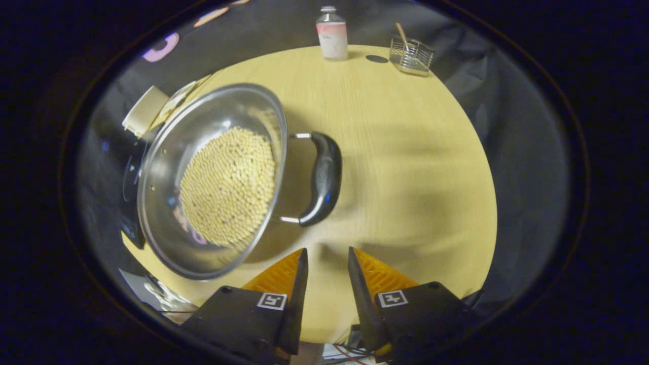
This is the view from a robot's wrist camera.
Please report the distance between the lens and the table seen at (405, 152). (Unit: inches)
7.6 in from the camera.
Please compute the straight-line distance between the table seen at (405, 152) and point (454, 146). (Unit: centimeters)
About 10.0 cm, straight-line.
